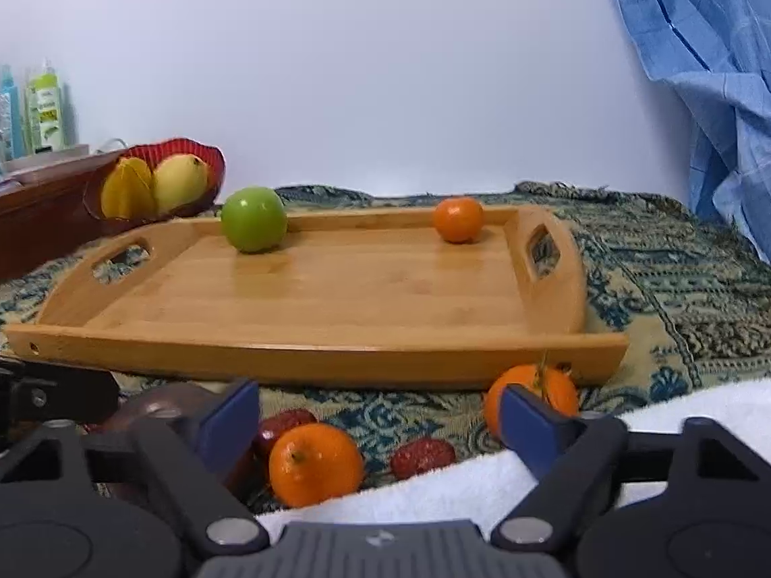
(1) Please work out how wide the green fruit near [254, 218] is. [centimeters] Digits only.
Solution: 5.7
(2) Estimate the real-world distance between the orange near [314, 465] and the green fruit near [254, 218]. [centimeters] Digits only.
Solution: 28.7
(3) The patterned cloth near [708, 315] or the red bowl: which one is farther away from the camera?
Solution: red bowl
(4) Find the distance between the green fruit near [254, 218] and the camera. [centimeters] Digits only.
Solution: 42.0
